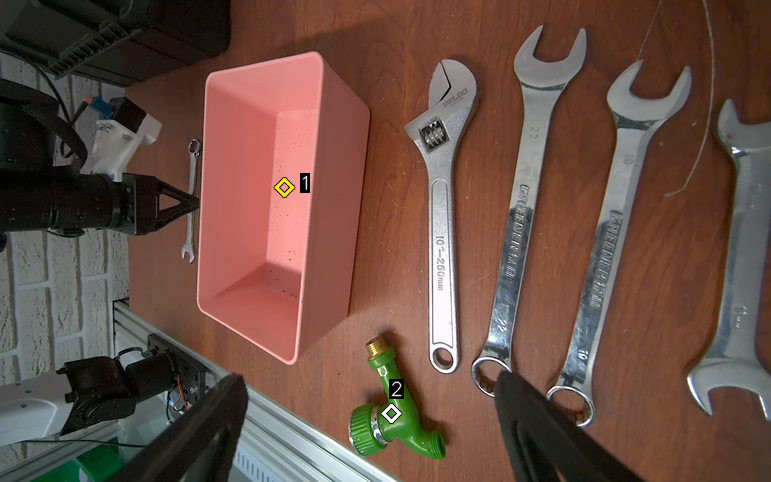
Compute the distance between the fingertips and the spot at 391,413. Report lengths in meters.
0.181
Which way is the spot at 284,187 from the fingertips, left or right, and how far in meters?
left: 0.114
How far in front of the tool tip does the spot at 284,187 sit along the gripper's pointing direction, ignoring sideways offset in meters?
0.257
